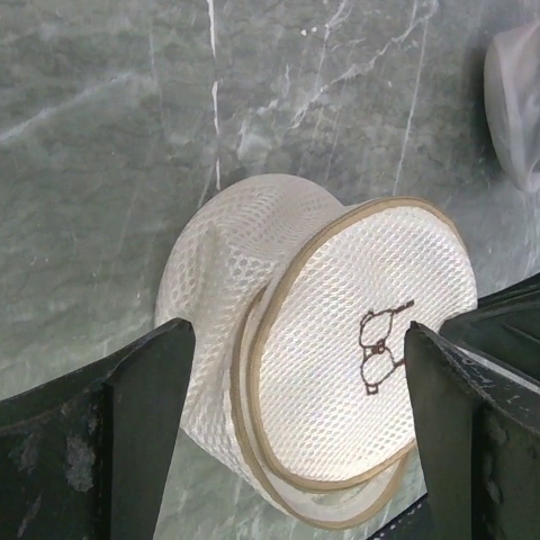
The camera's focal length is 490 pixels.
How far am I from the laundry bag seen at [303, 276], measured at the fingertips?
6.9 cm
